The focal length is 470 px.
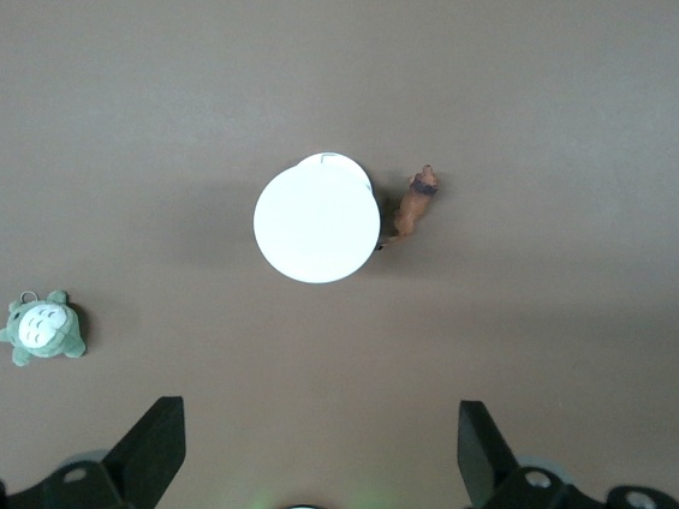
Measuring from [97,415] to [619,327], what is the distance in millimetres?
788

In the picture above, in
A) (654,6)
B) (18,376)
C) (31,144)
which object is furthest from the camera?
(18,376)

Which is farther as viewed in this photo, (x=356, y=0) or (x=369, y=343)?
(x=369, y=343)

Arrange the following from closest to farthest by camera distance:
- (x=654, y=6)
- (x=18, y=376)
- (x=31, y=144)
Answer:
1. (x=654, y=6)
2. (x=31, y=144)
3. (x=18, y=376)

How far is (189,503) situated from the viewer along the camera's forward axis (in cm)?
73.3

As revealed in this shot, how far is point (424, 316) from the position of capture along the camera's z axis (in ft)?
2.194

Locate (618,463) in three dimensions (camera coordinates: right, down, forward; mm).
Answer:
(426, 320, 696)

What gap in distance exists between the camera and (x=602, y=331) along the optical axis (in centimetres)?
66.3

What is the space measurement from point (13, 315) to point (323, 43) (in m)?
0.574

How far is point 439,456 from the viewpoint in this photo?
70.4 cm

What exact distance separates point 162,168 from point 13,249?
0.823ft

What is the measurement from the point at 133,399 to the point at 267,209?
0.449 metres

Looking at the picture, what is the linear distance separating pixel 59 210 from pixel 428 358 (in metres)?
0.568

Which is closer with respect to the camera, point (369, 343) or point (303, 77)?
point (303, 77)

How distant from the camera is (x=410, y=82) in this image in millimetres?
617

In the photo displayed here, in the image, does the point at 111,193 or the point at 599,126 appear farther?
the point at 111,193

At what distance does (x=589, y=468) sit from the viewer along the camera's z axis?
2.292 ft

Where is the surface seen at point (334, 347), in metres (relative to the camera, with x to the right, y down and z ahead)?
(-0.007, 0.136, 0.682)

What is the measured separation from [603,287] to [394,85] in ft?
1.343

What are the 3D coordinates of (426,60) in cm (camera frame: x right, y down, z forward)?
(11.5, -25.7, 61.1)

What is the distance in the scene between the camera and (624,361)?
66.9cm

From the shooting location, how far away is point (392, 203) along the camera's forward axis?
2.114 ft

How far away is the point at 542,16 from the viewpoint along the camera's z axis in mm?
596
